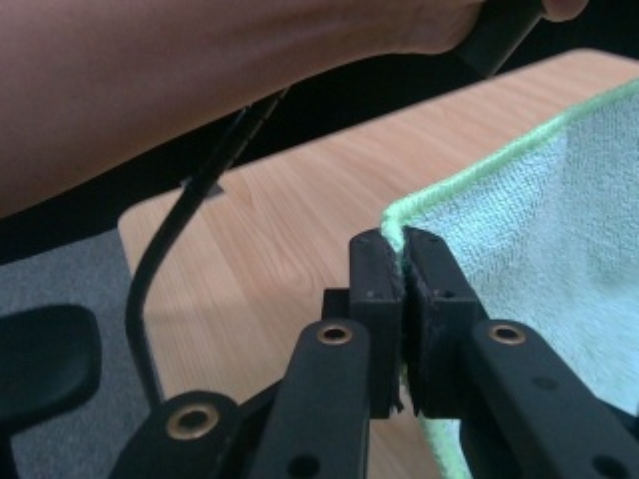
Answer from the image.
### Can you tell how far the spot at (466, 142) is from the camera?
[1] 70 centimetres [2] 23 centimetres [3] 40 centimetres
3

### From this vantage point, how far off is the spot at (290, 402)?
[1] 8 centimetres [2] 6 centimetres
2

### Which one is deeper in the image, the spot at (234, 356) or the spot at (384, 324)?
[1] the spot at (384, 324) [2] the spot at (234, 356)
2

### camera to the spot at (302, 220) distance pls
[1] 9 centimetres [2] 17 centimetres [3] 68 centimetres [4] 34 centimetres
4

